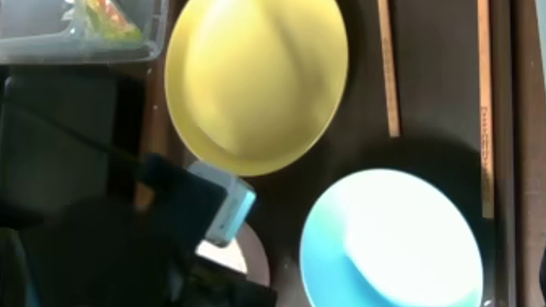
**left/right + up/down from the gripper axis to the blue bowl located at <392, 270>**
It's 8.3 cm to the right and 20.5 cm down in the gripper's frame.

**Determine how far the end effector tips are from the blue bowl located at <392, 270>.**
Looks like 30.5 cm.

